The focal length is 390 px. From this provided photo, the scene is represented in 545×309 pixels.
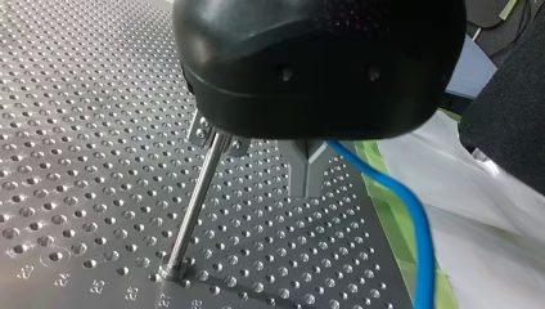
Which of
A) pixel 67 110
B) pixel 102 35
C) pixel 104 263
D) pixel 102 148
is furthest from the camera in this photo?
pixel 102 35

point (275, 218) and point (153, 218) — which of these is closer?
point (153, 218)

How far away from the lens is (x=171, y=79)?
0.496 m

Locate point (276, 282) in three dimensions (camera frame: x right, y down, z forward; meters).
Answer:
(0.000, 0.085, 0.287)

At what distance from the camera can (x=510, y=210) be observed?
23.71 inches

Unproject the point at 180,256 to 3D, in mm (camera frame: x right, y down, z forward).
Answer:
(-62, 58, 253)

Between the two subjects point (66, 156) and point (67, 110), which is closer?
point (66, 156)

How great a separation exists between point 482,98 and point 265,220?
0.700m

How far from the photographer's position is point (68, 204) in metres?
0.279

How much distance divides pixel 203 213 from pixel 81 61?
0.858 ft

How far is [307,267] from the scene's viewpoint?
313 millimetres

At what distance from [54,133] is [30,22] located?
24.1cm

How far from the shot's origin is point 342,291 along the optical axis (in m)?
0.305

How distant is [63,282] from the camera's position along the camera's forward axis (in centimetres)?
22.8

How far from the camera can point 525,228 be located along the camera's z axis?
0.559m

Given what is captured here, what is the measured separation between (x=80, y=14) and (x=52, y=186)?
374 mm

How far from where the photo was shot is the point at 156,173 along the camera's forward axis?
33.7 centimetres
